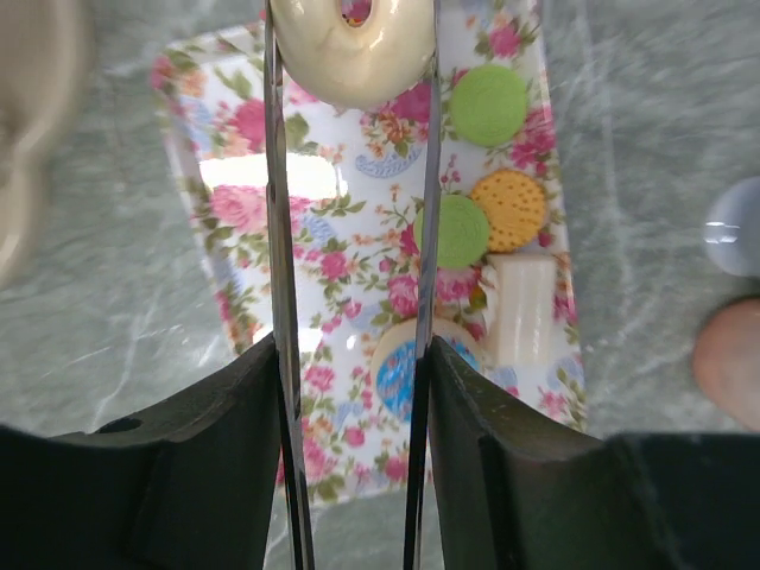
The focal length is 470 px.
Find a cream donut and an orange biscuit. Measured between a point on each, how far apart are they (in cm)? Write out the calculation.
Cream donut: at (358, 68), depth ≈ 17.8 cm
Orange biscuit: at (511, 198), depth ≈ 27.4 cm
Difference in the image plane ≈ 9.2 cm
Depth difference = 27.4 - 17.8 = 9.6 cm
Total distance = sqrt(difference in the image plane^2 + depth difference^2) = sqrt(9.2^2 + 9.6^2) = 13.3 cm
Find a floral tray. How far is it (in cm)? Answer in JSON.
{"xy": [354, 160], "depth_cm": 27.6}
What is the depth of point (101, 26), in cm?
25.5
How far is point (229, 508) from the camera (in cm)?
8.4
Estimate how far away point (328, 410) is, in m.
0.314
